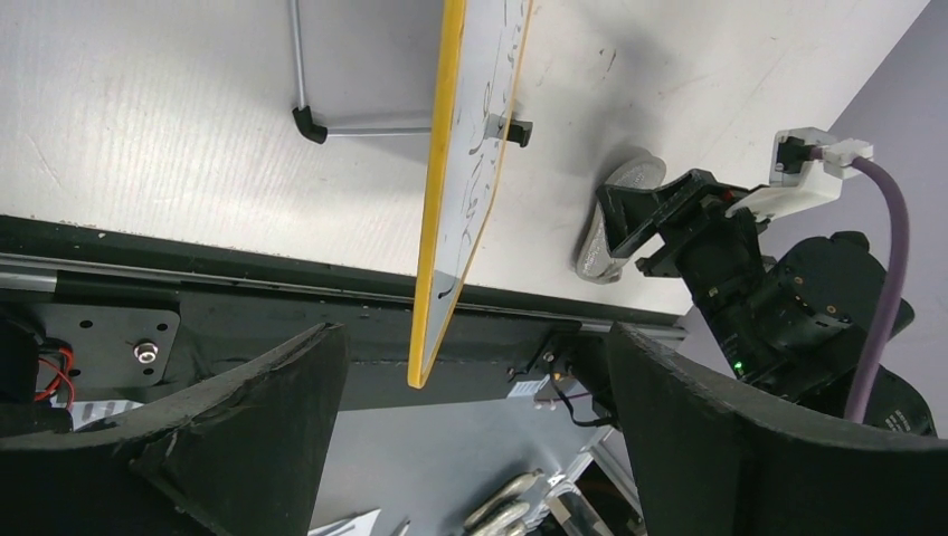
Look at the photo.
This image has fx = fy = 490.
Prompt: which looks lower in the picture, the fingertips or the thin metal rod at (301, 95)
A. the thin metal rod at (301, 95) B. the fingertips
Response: B

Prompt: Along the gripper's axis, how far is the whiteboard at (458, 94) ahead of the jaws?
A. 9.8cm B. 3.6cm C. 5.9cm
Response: C

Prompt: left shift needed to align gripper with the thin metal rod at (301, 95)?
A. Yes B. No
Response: A

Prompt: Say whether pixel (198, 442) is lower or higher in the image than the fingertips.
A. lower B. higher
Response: A

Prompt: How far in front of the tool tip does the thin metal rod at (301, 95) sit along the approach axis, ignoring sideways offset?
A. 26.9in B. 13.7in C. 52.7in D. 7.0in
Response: D

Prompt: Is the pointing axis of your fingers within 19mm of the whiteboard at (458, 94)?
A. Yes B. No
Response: B

